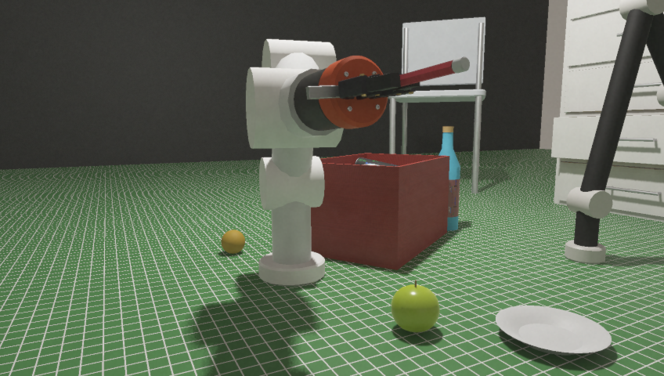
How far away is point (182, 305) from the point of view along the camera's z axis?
74.3cm

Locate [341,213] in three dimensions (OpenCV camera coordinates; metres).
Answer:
(0.020, 0.057, 0.977)

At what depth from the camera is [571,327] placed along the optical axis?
0.643 metres

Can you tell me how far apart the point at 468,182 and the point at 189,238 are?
164.0 centimetres

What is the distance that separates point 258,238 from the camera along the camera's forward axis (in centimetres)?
118.9

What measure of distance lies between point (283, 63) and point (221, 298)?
0.421 meters

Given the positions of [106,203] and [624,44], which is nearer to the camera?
[624,44]

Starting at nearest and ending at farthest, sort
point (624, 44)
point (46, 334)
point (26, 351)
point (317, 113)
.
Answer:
point (317, 113), point (26, 351), point (46, 334), point (624, 44)

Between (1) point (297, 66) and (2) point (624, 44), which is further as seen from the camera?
(2) point (624, 44)

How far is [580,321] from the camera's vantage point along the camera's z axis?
25.43 inches

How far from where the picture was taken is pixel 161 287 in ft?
2.726

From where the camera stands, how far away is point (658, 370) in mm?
544

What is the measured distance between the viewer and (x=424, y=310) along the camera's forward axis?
0.617 m

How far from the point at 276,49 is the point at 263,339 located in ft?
1.479

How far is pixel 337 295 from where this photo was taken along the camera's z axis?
0.786 meters

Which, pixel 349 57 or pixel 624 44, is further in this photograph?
pixel 624 44

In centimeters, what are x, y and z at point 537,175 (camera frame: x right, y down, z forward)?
(125.1, -7.4, 264.9)

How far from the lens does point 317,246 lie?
3.347 ft

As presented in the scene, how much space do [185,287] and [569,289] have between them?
72.1 cm

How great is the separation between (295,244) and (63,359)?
411 mm

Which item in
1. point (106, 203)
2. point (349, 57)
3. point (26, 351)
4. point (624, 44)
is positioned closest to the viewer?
point (349, 57)

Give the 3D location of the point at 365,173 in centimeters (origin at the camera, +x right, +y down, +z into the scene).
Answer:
(7.1, -3.1, 93.4)

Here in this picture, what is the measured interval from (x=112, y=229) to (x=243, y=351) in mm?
885
